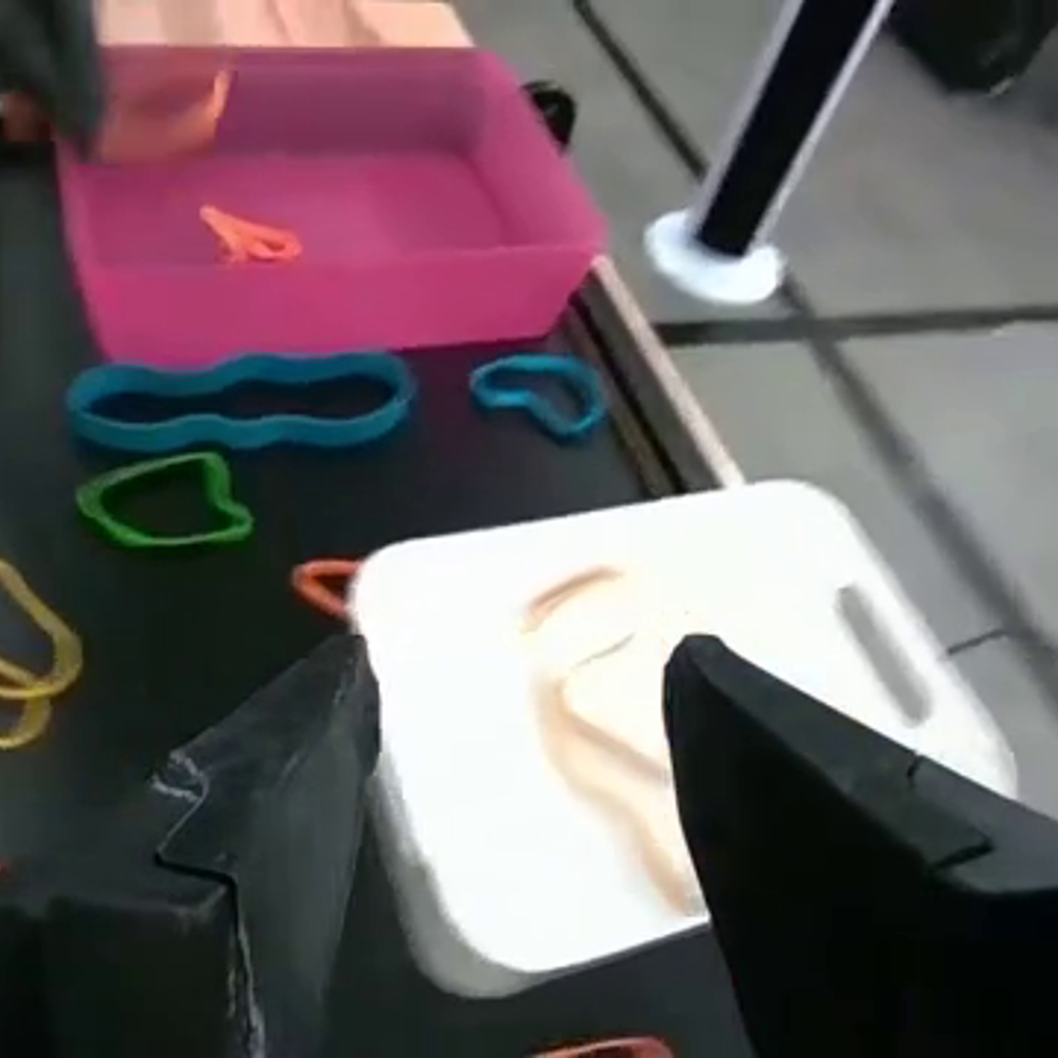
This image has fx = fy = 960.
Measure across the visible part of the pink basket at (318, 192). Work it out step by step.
Real span ~ 25.5 cm
Edges: (61, 220), (570, 167)
Apparent span = sqrt((570 - 61)**2 + (220 - 167)**2) = 512 px
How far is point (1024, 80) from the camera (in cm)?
272.8
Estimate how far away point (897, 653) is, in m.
0.34
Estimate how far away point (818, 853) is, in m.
0.07
